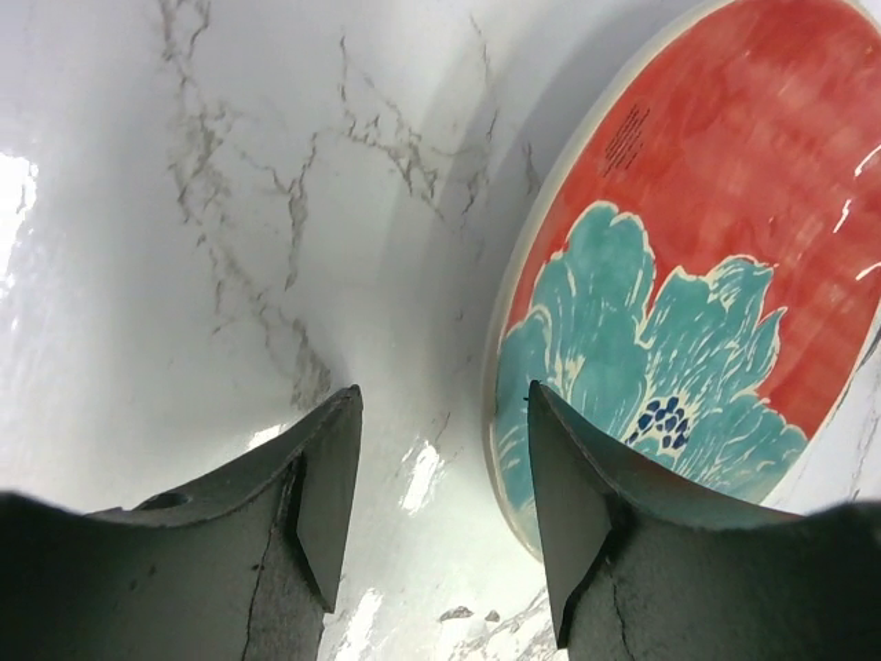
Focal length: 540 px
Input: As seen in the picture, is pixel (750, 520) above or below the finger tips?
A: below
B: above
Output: A
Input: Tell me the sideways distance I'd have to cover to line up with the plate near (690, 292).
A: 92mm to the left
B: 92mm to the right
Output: B
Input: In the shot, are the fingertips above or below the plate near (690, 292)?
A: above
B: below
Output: B
